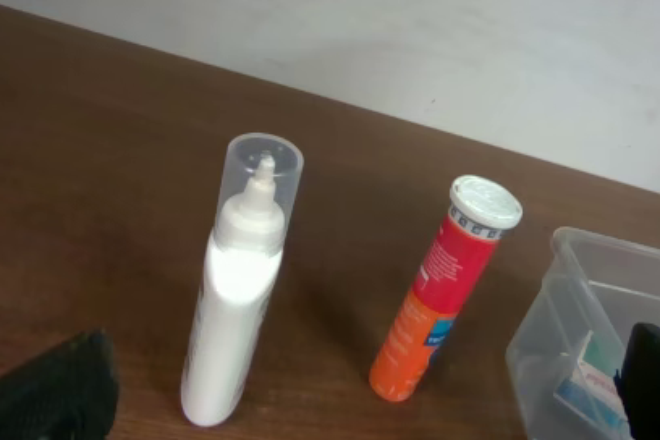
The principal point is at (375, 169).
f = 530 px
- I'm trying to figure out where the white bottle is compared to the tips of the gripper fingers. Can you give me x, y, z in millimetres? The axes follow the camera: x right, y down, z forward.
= -40, -38, 106
